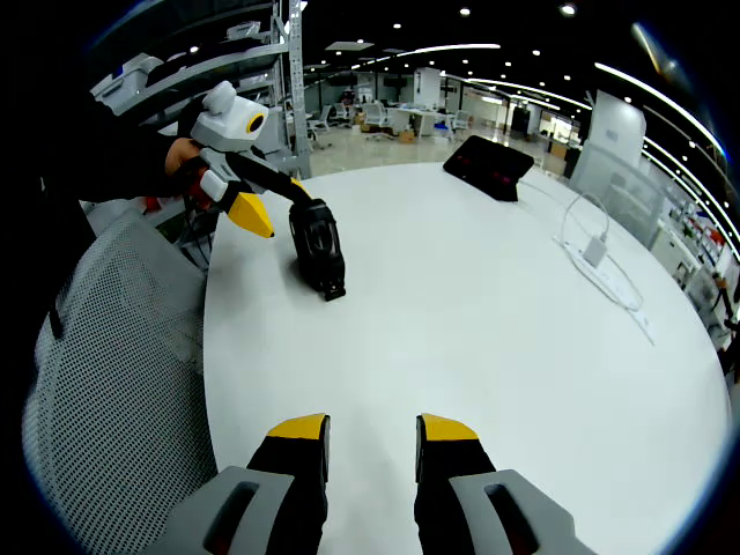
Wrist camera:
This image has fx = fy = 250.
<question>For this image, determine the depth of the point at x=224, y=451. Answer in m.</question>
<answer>Close to 0.145 metres.</answer>
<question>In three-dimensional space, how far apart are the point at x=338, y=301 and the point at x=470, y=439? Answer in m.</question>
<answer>That's roughly 0.207 metres.</answer>
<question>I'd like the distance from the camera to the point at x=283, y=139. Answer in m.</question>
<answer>1.063 metres or so.</answer>
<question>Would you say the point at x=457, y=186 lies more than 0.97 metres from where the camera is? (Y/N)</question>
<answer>N</answer>
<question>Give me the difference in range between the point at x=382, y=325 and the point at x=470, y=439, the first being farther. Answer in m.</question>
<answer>The point at x=382, y=325 is 0.166 metres farther back.</answer>
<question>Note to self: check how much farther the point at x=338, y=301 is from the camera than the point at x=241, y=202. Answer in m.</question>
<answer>Depth difference is 0.089 metres.</answer>
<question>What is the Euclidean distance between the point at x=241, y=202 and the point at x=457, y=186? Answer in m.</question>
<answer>It's about 0.471 metres.</answer>
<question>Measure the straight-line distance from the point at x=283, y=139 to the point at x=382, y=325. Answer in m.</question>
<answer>About 1.282 metres, straight-line.</answer>
